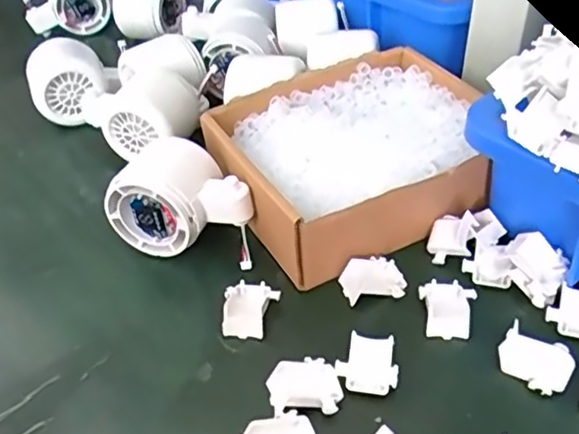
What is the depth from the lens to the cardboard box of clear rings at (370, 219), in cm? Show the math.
Edge pixels: (252, 196), (481, 94)
Real span across the view ≈ 16.2 cm
Apparent span = √((481 − 252)² + (196 − 94)²) = 251 px
Focal length ≈ 600 px
Depth = focal length × real span ÷ apparent span = 600 × 16.2 ÷ 251 = 38.7 cm
